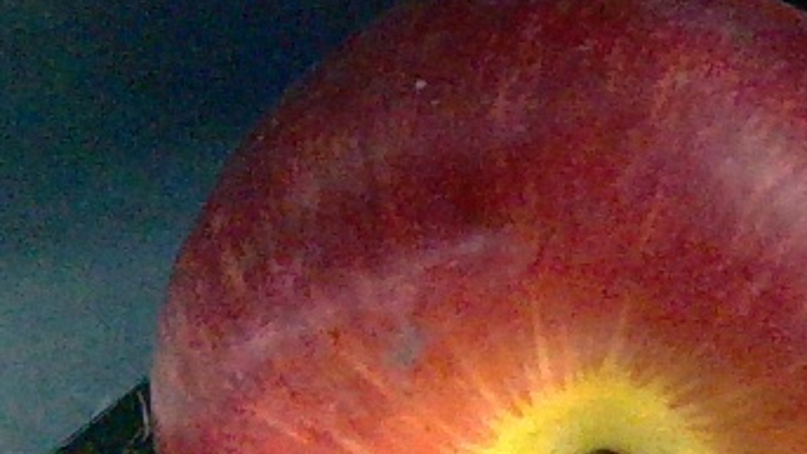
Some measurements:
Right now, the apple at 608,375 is 4 cm from the gripper tips.
